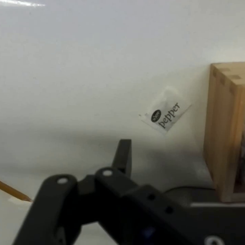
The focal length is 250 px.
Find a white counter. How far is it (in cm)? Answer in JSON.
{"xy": [67, 51], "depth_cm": 19.0}
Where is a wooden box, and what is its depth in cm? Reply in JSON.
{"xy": [224, 129], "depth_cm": 16.8}
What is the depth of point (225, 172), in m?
0.17
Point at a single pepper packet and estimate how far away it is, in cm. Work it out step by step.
Position in the image: (165, 113)
Opposite edges: (151, 126), (180, 94)
Size in the image = sqrt((180 - 151)**2 + (126 - 94)**2) = 43 px
True size ~ 3.8 cm
Distance = focal length * true size / size in the image = 250 * 3.8 / 43 = 22.1 cm
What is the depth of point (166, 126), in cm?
22.1
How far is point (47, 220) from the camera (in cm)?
8.5
